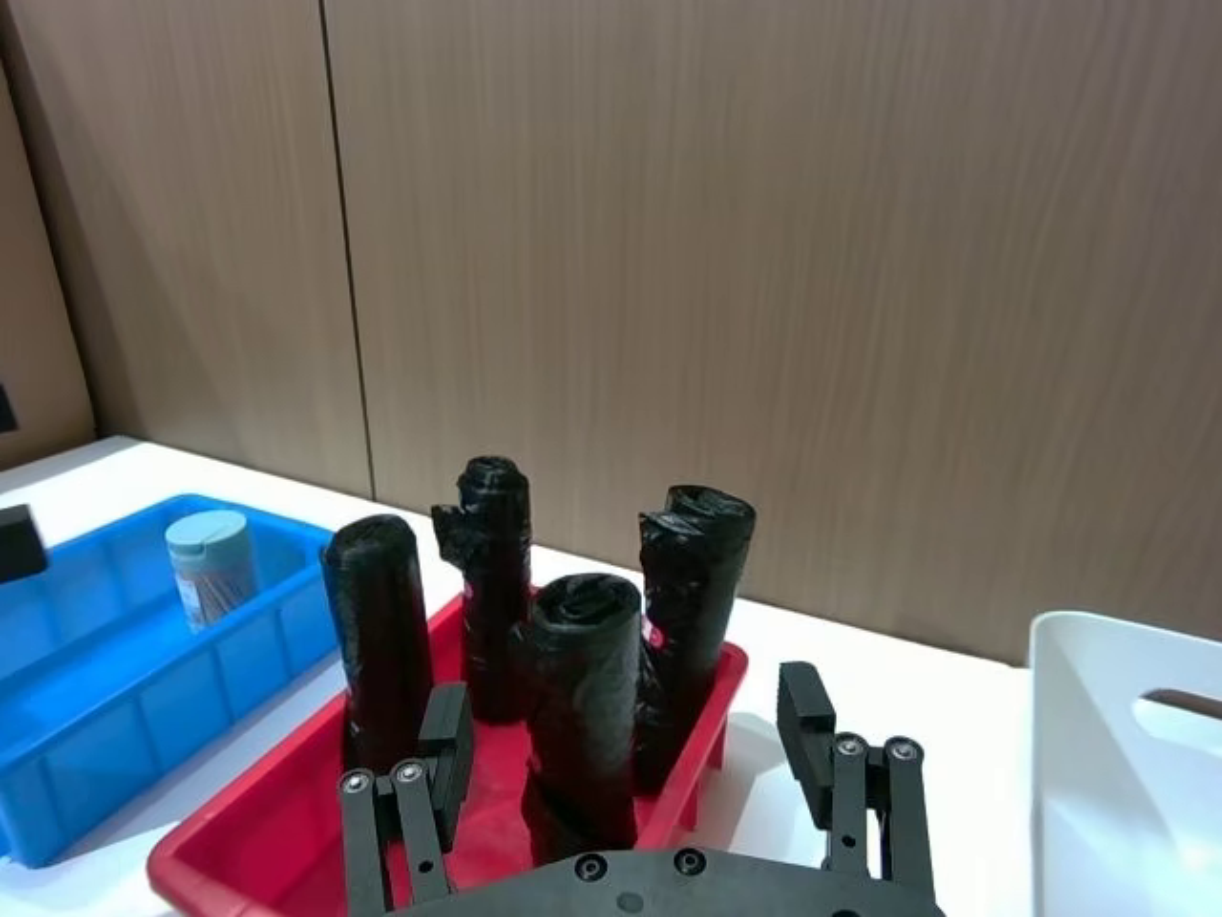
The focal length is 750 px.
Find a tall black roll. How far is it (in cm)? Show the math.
Pixel: (583, 629)
Edge pixels: (527, 719), (632, 719)
Span in the image = 632 − 527 = 105 px
Real span ≈ 4.2 cm
Depth = focal length × real span / span in the image = 750 × 4.2 / 105 = 30.0 cm
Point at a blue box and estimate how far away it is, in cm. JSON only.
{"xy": [111, 621], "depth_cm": 52.5}
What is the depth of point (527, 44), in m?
0.521
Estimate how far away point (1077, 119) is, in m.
0.405
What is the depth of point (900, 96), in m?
0.437
